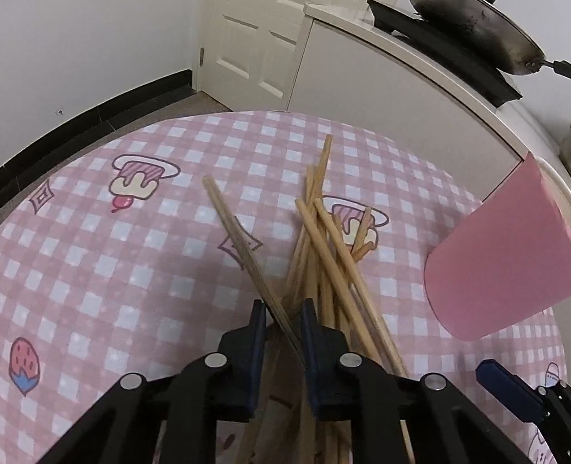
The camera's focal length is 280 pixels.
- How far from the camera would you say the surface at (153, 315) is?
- About 12.6 cm
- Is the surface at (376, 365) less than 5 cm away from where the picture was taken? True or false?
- False
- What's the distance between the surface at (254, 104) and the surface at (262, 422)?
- About 136.1 cm
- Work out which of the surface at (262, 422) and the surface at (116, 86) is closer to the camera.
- The surface at (262, 422)
